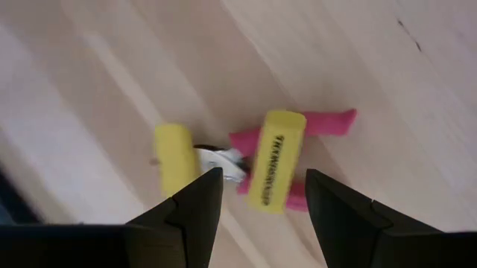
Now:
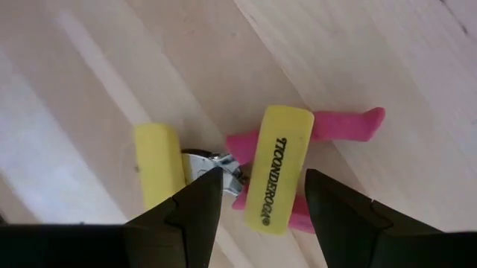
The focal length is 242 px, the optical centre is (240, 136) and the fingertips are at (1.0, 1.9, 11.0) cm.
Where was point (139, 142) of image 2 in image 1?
[158, 140]
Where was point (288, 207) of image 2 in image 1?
[284, 191]
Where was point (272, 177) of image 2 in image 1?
[271, 166]
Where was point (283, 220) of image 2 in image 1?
[280, 202]
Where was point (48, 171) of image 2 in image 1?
[74, 165]
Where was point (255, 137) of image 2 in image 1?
[255, 134]
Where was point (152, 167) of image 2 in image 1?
[169, 161]
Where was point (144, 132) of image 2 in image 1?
[162, 132]
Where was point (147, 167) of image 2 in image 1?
[165, 160]
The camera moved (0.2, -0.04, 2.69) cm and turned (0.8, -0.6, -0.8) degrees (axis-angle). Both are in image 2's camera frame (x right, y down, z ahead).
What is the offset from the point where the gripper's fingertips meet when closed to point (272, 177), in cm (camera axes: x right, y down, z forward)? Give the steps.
In image 1: (271, 166)
Lens distortion: small
Without the rotation = (271, 166) rotated by (-0.8, 0.6, 0.8) degrees = (273, 170)
Shift in y = 170 - 177 = -7 px, too small to triangulate
Estimated depth ≈ 11.1 cm
Right of the camera = (x - centre x) * depth / focal length = (272 - 240) * 11.1 / 242 = 1.5 cm
Down from the camera = (y - centre y) * depth / focal length = (177 - 136) * 11.1 / 242 = 1.9 cm
From the fingertips = (right, down, depth) - fingertips = (1.5, 1.9, 11.1) - (1.0, 1.9, 11.0) = (0.5, 0.0, 0.1) cm
Would closing now pinch that exact spot? yes
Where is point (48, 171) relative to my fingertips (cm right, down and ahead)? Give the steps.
In image 1: (74, 165)
Lens distortion: small
Without the rotation = (74, 165) rotated by (-0.8, 0.6, 0.8) degrees = (77, 166)
Shift in x = 77 - 48 = 29 px
Pixels from centre = 77 - 240 = -163 px
Depth = (focal length * move right - pixels from centre * move ahead) / shift = (242 * 0.2 - (-163) * 2.69) / 29 = (48.4 - (-438.47)) / 29 = 486.87 / 29 = 16.8 cm
Right of the camera ≈ -13.5 cm
Down from the camera ≈ 2.5 cm
From the fingertips = (right, down, depth) - fingertips = (-13.5, 2.5, 16.8) - (1.0, 1.9, 11.0) = (-14.5, 0.6, 5.8) cm
Would closing now pinch that exact spot? no
